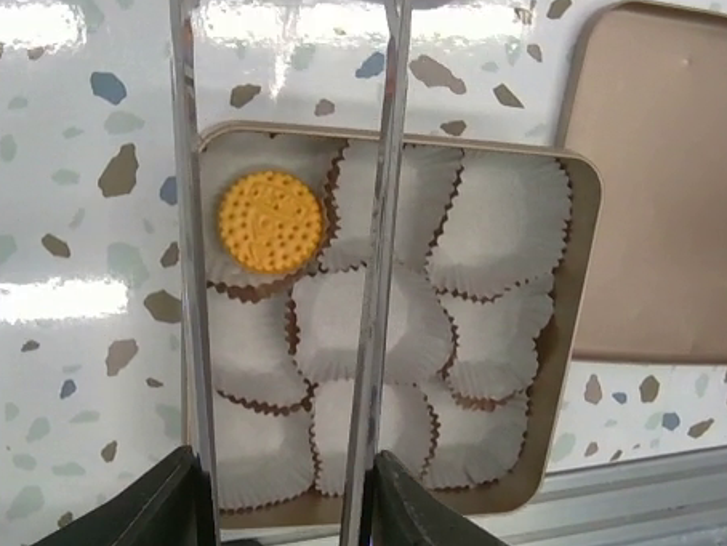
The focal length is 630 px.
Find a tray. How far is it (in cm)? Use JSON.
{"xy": [695, 114], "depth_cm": 33.4}
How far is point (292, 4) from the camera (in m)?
0.276
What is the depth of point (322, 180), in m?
0.292
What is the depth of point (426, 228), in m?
0.299
